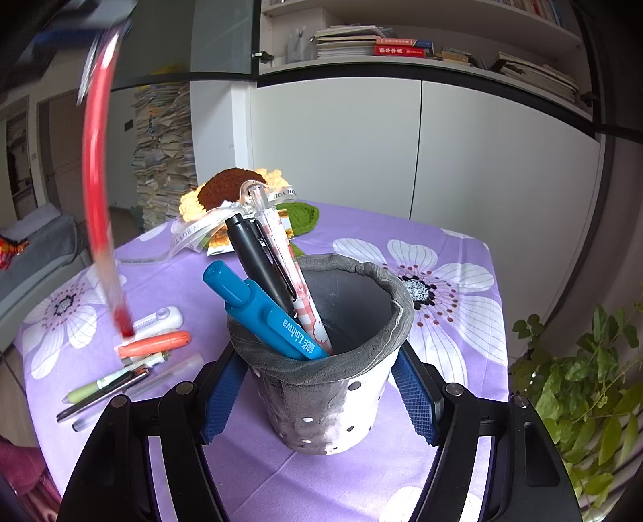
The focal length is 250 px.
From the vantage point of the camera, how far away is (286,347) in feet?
0.247

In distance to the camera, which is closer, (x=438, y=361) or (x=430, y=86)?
(x=438, y=361)

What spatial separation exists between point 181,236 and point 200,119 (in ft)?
2.165

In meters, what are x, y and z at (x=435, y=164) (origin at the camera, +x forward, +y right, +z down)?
(0.514, 0.283, -0.267)

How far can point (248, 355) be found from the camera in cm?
7.8

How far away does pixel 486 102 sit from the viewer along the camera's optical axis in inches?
14.49

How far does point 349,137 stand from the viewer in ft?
1.886

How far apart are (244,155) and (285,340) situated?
31.42 inches

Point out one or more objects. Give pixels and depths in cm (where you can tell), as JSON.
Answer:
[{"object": "black pen", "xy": [261, 261], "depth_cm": 8.3}, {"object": "green pen", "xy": [112, 380]}, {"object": "pink checked pen", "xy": [289, 269], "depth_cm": 8.5}, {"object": "white correction tape", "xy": [160, 317], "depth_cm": 19.2}, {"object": "grey pen holder", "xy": [337, 385], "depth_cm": 7.3}, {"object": "orange pen", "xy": [157, 343], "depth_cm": 16.7}]

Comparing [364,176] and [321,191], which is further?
[321,191]

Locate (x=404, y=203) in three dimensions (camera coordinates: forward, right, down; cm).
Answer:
(60.7, 22.2, -18.7)

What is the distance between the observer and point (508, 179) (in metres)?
0.437

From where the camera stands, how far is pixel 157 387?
0.488 feet

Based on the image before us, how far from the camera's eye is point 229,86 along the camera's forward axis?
0.558m

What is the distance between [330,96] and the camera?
532 mm

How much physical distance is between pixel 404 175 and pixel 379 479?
618 mm

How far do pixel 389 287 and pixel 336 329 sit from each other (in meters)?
0.044

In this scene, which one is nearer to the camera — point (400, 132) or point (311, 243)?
point (311, 243)
